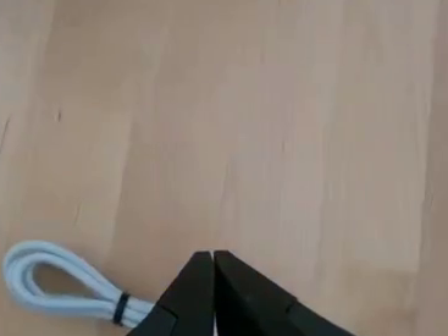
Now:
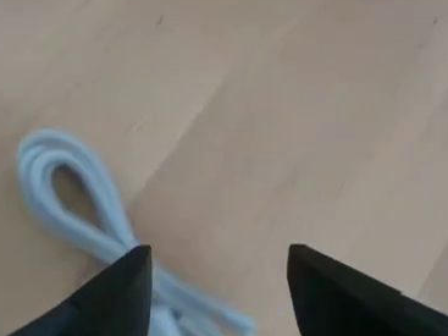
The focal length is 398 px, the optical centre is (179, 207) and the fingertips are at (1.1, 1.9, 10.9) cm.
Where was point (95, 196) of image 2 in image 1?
[71, 273]
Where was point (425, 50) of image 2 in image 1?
out of view
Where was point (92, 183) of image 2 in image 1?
[64, 266]
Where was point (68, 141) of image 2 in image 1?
[32, 245]
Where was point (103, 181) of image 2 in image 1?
[71, 260]
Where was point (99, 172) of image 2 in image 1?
[65, 256]
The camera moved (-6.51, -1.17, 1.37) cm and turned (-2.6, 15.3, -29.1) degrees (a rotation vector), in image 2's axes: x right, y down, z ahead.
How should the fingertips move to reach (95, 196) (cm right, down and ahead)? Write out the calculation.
Same point in image 1: (71, 273)
Lens distortion: small
Without the rotation = (71, 273) rotated by (2.6, -15.3, 29.1) degrees = (-67, 165)
Disparity in x = -67 − 95 = -162 px
Pixels from centre = -67 − 179 = -246 px
Depth = (focal length × move right − pixels from centre × move ahead) / disparity = (398 × (-6.51) − (-246) × 1.37) / (-162) = (-2590.98 − (-337.02)) / (-162) = -2253.96 / (-162) = 13.9 cm
Right of the camera = (x − centre x) × depth / focal length = (95 − 179) × 13.9 / 398 = -2.9 cm
Down from the camera = (y − centre y) × depth / focal length = (196 − 207) × 13.9 / 398 = -0.4 cm
Offset = (right, down, depth) − fingertips = (-2.9, -0.4, 13.9) − (1.1, 1.9, 10.9) = (-4.0, -2.3, 3.0) cm
Between the fingers? no
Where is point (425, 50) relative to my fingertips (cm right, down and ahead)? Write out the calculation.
Same point in image 1: out of view, so can't triangulate
Depth ≈ 18.8 cm
Right of the camera ≈ 11.8 cm
Down from the camera ≈ -7.5 cm
Offset = (right, down, depth) − fingertips = (11.8, -7.5, 18.8) − (1.1, 1.9, 10.9) = (10.7, -9.4, 7.9) cm
Between the fingers? no
